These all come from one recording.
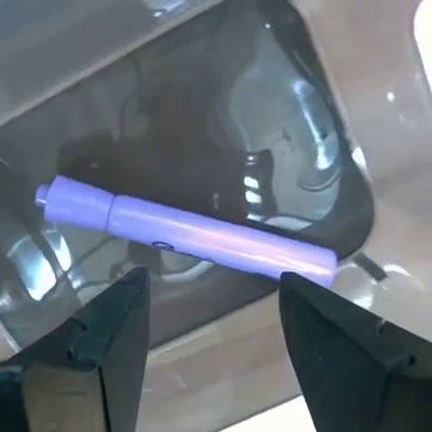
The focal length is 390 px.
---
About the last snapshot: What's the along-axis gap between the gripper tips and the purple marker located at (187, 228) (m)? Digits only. 0.049
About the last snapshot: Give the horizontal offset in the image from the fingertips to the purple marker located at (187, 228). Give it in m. 0.009 left
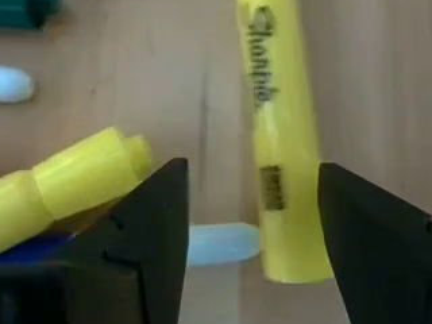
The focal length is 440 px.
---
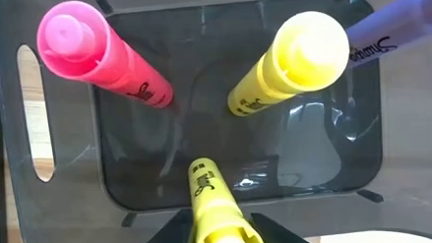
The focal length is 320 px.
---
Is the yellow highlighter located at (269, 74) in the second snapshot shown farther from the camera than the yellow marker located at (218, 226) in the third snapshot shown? Yes.
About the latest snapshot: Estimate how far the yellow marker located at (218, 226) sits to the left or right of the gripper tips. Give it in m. 0.004 left
